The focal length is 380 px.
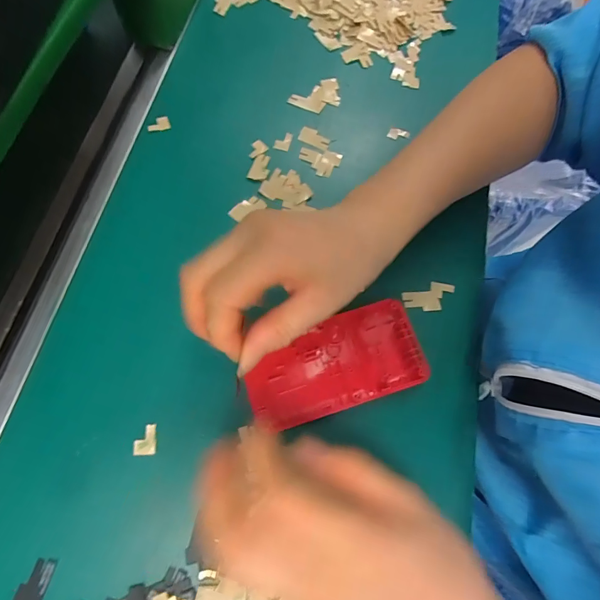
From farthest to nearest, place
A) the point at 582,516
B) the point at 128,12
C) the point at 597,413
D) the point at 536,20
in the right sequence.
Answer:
the point at 536,20
the point at 128,12
the point at 582,516
the point at 597,413

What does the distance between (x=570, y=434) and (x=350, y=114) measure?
0.294 m

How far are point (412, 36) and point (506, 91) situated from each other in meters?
0.171

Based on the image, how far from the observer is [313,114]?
34.5 centimetres

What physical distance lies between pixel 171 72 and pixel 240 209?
15.0 cm

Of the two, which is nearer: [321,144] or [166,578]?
[166,578]

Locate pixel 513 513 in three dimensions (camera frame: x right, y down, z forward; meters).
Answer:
(0.148, 0.149, 0.276)

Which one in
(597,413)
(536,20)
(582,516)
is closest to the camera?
(597,413)

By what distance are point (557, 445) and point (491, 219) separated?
406 millimetres

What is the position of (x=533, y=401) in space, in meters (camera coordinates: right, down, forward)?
(0.123, 0.054, 0.209)

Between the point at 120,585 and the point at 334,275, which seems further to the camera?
the point at 120,585

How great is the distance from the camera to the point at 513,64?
0.885 feet

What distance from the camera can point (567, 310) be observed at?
238 mm

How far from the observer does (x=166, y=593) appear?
0.218 m

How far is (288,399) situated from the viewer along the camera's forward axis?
0.843 feet

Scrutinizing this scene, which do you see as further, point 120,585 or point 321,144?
point 321,144

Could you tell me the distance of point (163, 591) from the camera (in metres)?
0.218

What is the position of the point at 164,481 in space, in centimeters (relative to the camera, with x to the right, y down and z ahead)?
(-10.0, 13.3, 27.7)

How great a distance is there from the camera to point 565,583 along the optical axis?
9.91 inches

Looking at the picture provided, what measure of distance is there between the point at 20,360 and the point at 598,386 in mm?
341

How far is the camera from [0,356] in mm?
250

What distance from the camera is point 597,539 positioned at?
20.2 cm

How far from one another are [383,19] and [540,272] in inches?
11.63
